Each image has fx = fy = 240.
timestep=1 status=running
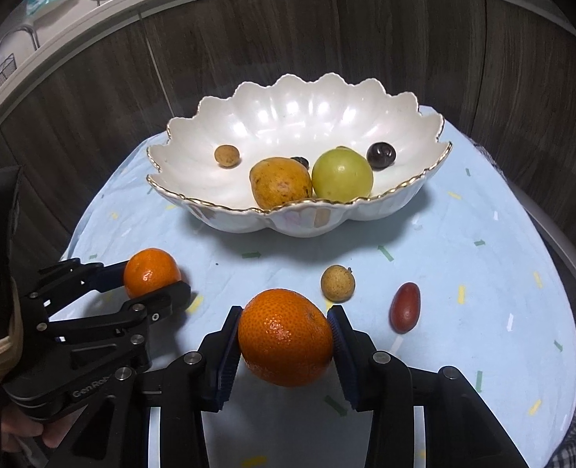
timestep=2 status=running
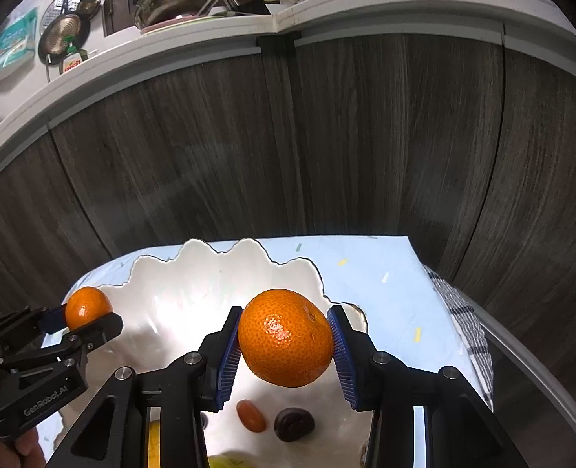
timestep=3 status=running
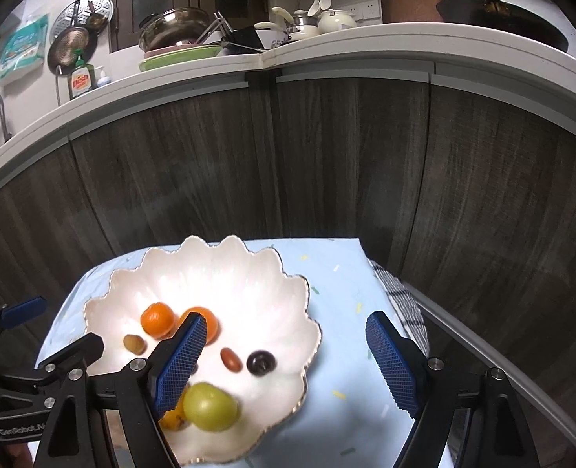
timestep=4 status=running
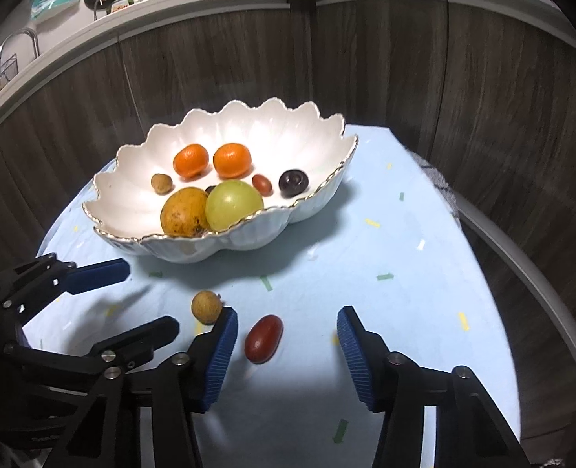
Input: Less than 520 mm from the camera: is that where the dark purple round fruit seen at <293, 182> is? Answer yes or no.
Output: yes
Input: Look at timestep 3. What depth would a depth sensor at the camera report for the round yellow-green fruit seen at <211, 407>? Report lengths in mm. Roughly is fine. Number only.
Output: 152
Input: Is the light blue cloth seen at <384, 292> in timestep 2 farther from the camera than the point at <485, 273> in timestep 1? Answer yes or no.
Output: yes
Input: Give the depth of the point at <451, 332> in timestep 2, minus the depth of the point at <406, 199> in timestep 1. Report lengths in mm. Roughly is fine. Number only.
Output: 38
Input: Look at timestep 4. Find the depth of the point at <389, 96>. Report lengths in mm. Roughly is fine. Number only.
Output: 364
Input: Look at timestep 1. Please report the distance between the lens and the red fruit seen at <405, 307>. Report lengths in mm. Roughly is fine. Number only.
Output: 126
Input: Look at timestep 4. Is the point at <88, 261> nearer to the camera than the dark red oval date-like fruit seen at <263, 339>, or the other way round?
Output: dark red oval date-like fruit seen at <263, 339>
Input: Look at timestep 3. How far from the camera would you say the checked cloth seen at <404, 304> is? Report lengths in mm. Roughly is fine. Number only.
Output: 279
